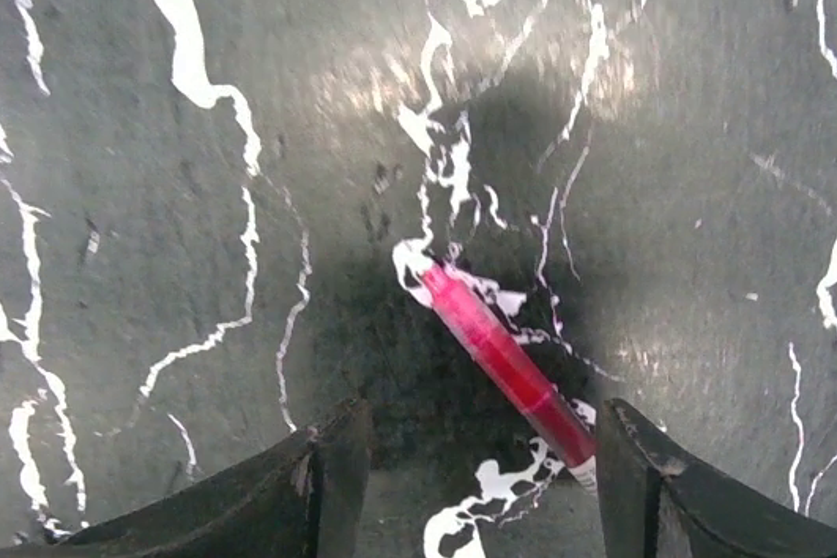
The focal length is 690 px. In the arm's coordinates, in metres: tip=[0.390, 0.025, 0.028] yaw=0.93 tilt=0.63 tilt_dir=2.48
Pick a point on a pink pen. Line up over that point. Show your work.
Pink pen: pixel (473, 325)
Going straight down, the gripper lands at: (480, 390)
Gap right in the picture: about -0.001 m
Gap up in the picture: about 0.018 m
Picture right, in the arm's axes = (cos(yaw), sin(yaw)) = (cos(0.93), sin(0.93)) = (0.598, 0.802)
Picture up, in the arm's axes = (-sin(yaw), cos(yaw)) = (-0.802, 0.598)
Move = gap right * picture right + gap up * picture up = -0.001 * (0.598, 0.802) + 0.018 * (-0.802, 0.598) = (-0.015, 0.010) m
Target = tip + move = (0.390, 0.025) + (-0.015, 0.010) = (0.375, 0.035) m
Length of the move = sqrt((-0.015)^2 + 0.010^2) = 0.018 m
Lined up to begin with (within 0.02 m)? 0.018 < 0.02, so yes
